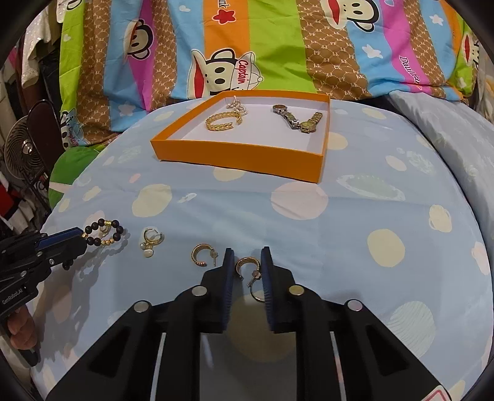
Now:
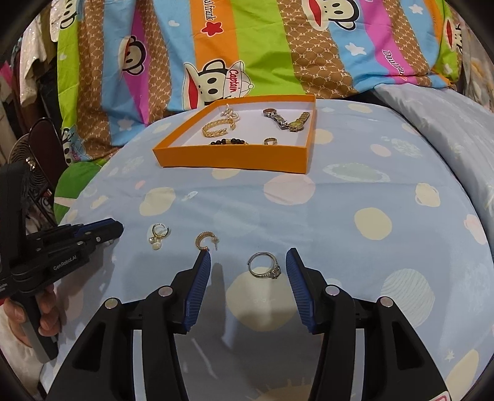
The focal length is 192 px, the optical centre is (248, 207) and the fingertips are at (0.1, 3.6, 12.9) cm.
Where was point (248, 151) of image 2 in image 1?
[255, 152]
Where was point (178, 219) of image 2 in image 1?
[173, 224]
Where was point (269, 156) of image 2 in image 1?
[278, 159]
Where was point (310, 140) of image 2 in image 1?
[325, 145]
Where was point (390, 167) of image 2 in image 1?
[405, 184]
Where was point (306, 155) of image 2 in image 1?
[321, 163]
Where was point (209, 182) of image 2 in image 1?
[211, 183]
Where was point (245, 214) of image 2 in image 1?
[249, 226]
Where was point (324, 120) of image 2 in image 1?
[337, 122]
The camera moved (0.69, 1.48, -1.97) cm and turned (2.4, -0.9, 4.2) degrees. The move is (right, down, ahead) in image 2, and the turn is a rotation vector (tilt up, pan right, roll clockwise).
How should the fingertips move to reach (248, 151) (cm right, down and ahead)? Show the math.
In image 1: (255, 152)
Lens distortion: small
Without the rotation = (255, 152) rotated by (-2.4, 0.9, -4.2) degrees = (254, 160)
Disparity in y = 160 − 151 = 9 px, too small to triangulate
Depth ≈ 19.3 cm
Right of the camera ≈ 0.0 cm
Down from the camera ≈ -5.8 cm
From the fingertips = (right, down, depth) − fingertips = (0.0, -5.8, 19.3) − (0.1, 3.6, 12.9) = (-0.1, -9.4, 6.4) cm
Between the fingers? no
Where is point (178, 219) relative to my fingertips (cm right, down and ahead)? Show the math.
In image 1: (173, 224)
Lens distortion: small
Without the rotation = (173, 224) rotated by (-2.4, 0.9, -4.2) degrees = (178, 237)
Disparity in y = 237 − 219 = 18 px
Pixels from centre = 237 − 207 = 30 px
Depth = (focal length × move down − pixels from centre × move ahead) / disparity = (192 × 1.48 − 30 × (-1.97)) / 18 = (284.16 − (-59.1)) / 18 = 343.26 / 18 = 19.1 cm
Right of the camera ≈ -7.3 cm
Down from the camera ≈ 1.3 cm
From the fingertips = (right, down, depth) − fingertips = (-7.3, 1.3, 19.1) − (0.1, 3.6, 12.9) = (-7.4, -2.3, 6.2) cm
Between the fingers? no
